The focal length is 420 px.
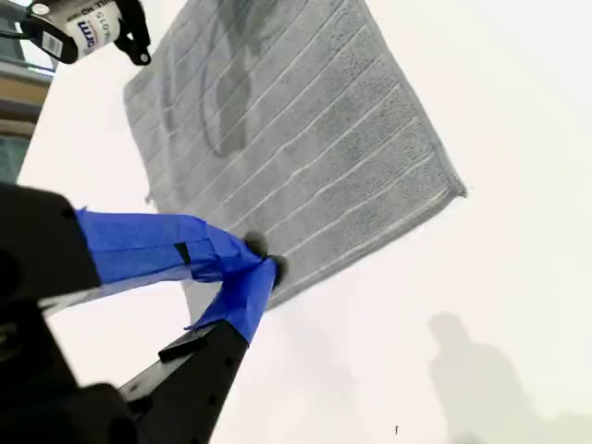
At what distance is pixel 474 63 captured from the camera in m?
0.24

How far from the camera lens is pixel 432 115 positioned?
258 millimetres

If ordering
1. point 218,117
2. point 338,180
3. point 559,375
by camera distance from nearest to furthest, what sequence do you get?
1. point 559,375
2. point 338,180
3. point 218,117

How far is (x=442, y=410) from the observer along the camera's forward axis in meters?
0.25

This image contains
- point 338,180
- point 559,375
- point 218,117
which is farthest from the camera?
point 218,117

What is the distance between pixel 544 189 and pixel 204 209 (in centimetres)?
30.2

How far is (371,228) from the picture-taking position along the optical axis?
0.943 ft

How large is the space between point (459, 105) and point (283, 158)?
5.73 inches

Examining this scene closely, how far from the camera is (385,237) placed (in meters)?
0.28

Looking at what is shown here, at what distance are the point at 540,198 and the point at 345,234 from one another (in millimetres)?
126

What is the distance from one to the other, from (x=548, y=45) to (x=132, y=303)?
0.47 m

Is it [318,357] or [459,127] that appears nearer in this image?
[459,127]

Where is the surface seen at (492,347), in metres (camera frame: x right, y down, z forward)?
(0.108, 0.070, 0.234)

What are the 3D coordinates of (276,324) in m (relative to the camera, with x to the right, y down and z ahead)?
(-0.019, 0.086, 0.350)

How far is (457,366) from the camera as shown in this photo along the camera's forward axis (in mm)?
247

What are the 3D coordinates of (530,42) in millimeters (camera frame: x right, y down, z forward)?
(122, -94, 220)

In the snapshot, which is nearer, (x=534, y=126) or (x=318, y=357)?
(x=534, y=126)

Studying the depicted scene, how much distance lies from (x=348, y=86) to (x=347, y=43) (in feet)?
0.10

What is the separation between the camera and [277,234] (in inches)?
13.77

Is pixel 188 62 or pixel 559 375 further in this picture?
pixel 188 62

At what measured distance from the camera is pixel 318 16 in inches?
12.70

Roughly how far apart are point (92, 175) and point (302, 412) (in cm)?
47.7

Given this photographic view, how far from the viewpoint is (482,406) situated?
0.24 metres
